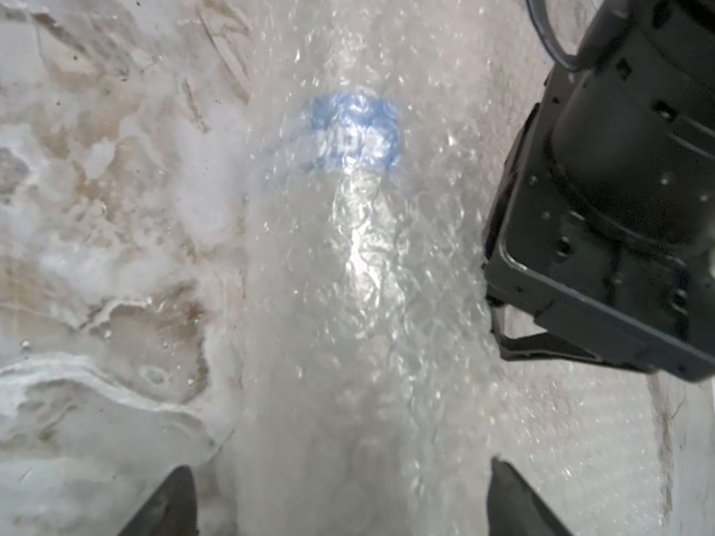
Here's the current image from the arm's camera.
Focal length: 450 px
[INFO] finger alignment to the bubble wrap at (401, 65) (centimeters): right: 1.8, then up: 6.7
